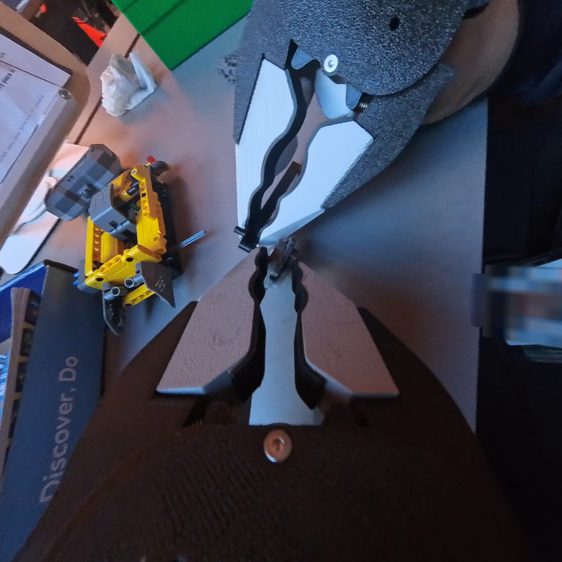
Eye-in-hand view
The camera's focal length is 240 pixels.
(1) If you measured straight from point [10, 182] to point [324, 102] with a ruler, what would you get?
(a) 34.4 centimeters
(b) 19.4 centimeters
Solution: a
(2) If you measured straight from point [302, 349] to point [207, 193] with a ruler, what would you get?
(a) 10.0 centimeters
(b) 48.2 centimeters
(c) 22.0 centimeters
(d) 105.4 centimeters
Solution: c
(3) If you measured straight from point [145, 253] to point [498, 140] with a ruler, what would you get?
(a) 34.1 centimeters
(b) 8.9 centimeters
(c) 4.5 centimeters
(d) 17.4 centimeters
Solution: a
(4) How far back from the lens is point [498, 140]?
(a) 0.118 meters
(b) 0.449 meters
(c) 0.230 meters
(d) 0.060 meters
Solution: c
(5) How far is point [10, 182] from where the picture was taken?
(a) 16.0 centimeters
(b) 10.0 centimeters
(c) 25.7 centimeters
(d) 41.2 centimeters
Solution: c
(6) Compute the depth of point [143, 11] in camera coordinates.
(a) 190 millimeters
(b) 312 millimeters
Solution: b
